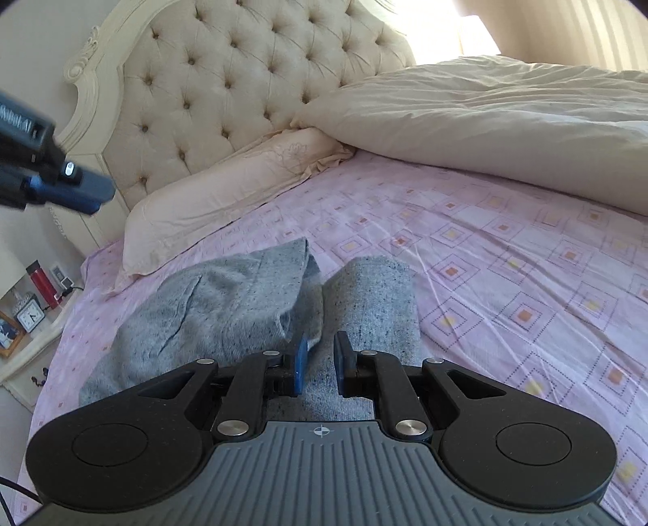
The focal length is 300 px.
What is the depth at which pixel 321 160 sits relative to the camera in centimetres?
70.4

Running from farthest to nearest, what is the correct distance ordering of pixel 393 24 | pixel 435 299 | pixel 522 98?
pixel 393 24
pixel 522 98
pixel 435 299

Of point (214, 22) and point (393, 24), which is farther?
point (393, 24)

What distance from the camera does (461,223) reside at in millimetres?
297

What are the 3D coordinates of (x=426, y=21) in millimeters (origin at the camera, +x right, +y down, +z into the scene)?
(512, -1205, 1026)

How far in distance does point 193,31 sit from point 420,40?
0.988 meters

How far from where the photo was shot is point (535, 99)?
41.1 centimetres

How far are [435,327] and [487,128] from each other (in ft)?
1.028

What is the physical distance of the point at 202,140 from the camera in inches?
34.91

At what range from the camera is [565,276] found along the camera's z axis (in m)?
0.176

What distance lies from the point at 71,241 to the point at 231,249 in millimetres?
837

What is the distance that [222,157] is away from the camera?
0.932 m

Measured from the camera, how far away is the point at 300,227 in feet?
1.455

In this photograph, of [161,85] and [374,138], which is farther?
[161,85]

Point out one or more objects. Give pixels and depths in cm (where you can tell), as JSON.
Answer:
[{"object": "cream pillow", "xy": [227, 194], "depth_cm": 65.2}, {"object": "tufted headboard", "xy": [227, 81], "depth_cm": 84.1}, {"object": "pink patterned bed sheet", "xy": [506, 251], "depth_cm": 23.4}, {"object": "nightstand", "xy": [24, 348]}, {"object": "cream duvet", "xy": [506, 117], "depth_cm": 31.9}]

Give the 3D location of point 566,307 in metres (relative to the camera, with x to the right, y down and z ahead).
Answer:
(0.165, 0.026, 0.152)

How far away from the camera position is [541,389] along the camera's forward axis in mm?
120

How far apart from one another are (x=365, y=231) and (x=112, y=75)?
3.418 ft
